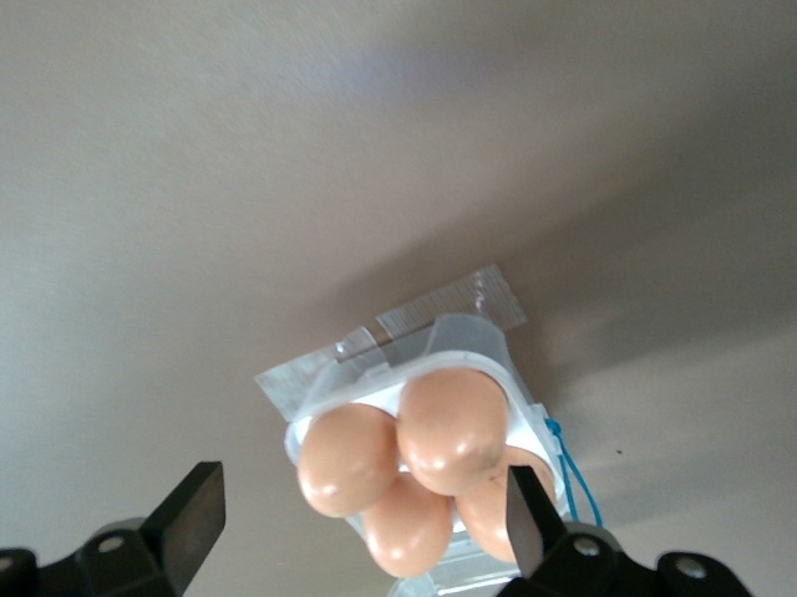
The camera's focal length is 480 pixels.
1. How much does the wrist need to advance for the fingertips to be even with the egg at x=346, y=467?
0.016 m
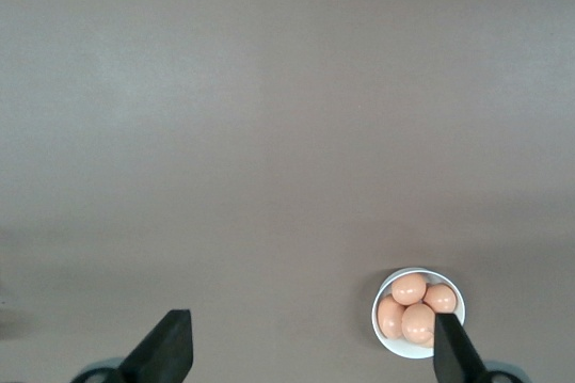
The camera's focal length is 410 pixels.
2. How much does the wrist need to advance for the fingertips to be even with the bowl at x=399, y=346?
0.340 m
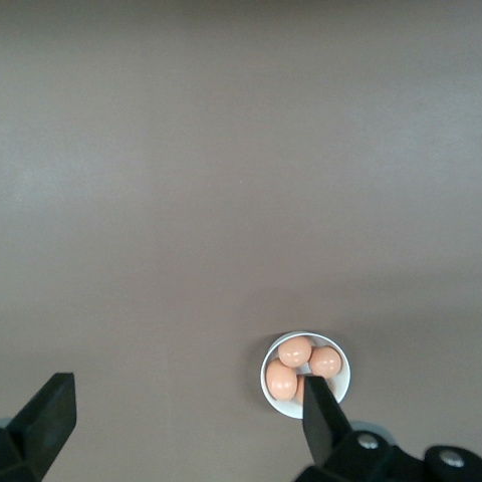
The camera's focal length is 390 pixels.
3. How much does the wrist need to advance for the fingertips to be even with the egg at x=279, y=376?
0.332 m
